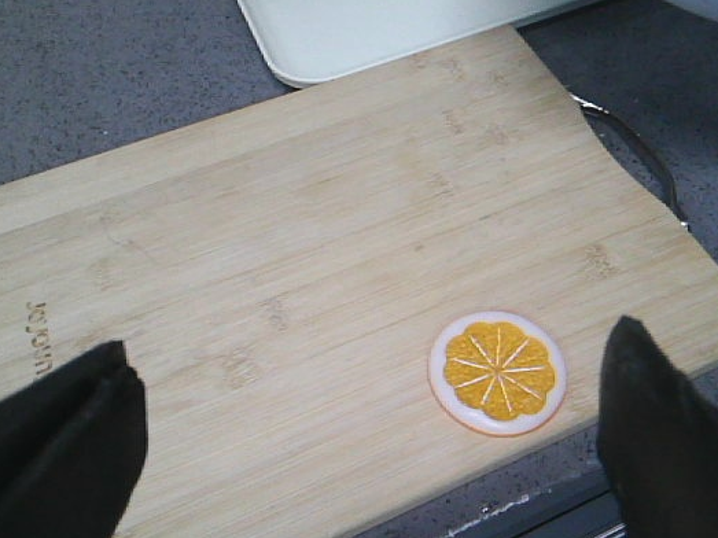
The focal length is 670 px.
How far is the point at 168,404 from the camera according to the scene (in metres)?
0.298

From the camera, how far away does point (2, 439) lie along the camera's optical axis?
0.246 ft

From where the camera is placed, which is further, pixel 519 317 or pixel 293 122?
pixel 293 122

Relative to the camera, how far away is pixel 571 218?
0.333 meters

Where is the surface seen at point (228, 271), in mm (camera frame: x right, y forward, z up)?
(-64, 333, -1)

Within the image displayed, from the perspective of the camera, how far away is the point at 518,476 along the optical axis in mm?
279

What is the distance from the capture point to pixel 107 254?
0.344m

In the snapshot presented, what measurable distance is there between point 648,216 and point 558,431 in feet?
0.407

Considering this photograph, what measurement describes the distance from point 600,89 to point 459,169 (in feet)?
0.384

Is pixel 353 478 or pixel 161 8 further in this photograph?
pixel 161 8

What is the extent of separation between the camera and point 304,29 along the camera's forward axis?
449mm

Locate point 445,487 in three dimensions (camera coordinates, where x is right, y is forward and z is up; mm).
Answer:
(35, 271, -87)

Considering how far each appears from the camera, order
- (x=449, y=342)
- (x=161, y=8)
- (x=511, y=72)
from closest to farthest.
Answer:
(x=449, y=342) → (x=511, y=72) → (x=161, y=8)

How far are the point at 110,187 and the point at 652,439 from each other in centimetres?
33.4

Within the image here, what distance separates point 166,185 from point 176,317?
8.2 centimetres

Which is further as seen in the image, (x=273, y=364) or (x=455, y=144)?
(x=455, y=144)

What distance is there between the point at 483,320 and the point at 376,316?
49 millimetres

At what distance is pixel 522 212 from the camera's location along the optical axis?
338 mm

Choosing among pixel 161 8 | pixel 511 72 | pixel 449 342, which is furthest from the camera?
pixel 161 8

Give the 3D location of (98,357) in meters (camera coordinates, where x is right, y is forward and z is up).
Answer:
(-0.035, 0.094, -0.012)

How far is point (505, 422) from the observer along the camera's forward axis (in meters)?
0.278

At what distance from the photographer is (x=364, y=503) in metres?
0.269

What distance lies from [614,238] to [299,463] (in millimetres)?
182
